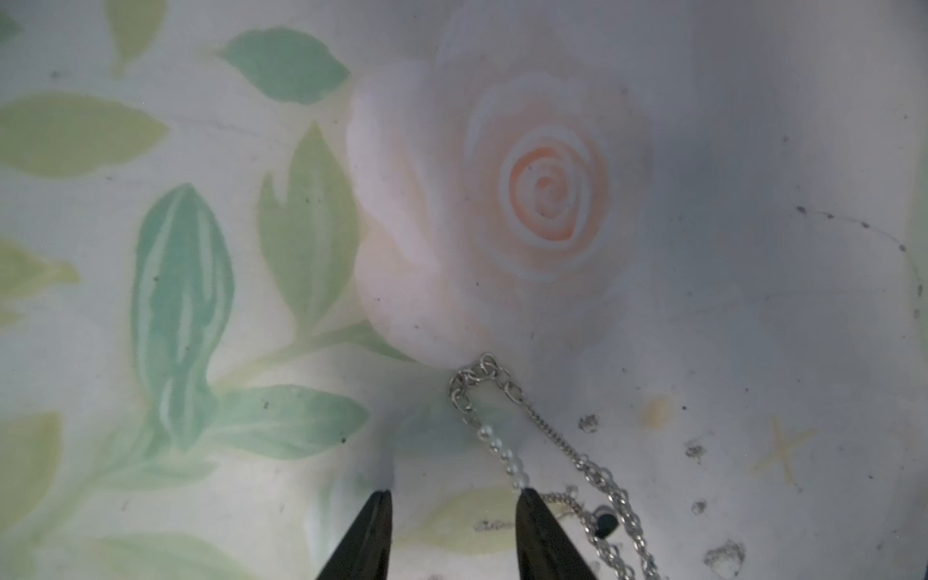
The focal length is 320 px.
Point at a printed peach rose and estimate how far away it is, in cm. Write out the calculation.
Pixel: (500, 143)
Edges: (355, 191), (650, 172)
Size in pixels = sqrt((650 - 355)**2 + (191 - 172)**2) = 296 px
Physical size ~ 8.8 cm
Depth = focal length * physical size / size in pixels = 320 * 8.8 / 296 = 9.5 cm
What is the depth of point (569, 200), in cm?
9.7
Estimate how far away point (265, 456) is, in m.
0.093
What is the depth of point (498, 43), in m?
0.086
